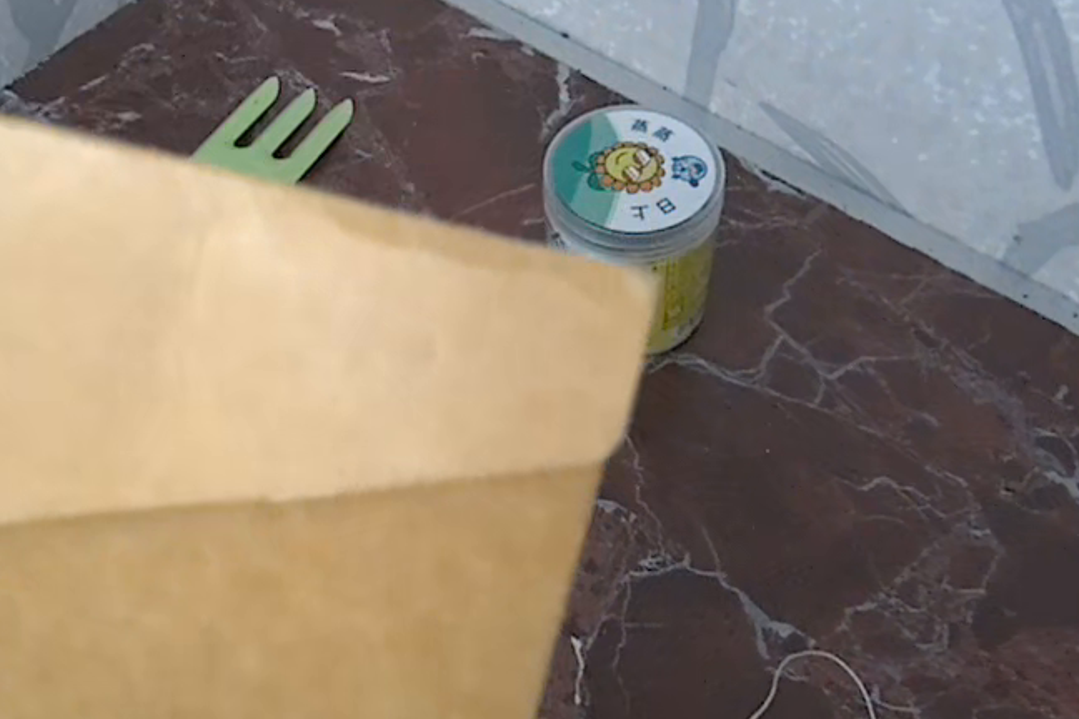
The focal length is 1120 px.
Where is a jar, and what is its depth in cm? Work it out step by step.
Pixel: (630, 175)
Opposite edges: (570, 123), (709, 280)
Size in pixels = √((709 − 570)² + (280 − 123)²) = 210 px
True size ≈ 9.6 cm
Depth = focal length × true size / size in pixels = 1120 × 9.6 / 210 = 51.2 cm
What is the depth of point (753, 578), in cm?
49.0
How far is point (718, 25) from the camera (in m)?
0.656
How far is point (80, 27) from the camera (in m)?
0.828
